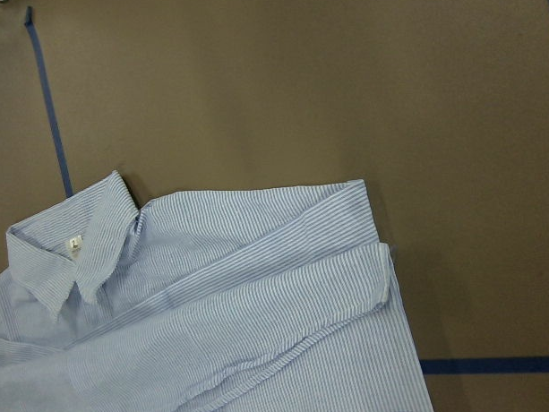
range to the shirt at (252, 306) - 30.9 centimetres
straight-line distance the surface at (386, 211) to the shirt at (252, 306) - 12.2 centimetres
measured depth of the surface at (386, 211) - 26.5 centimetres
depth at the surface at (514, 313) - 24.0 centimetres
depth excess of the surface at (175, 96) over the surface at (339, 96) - 5.7 centimetres
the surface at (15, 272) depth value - 42.2 centimetres
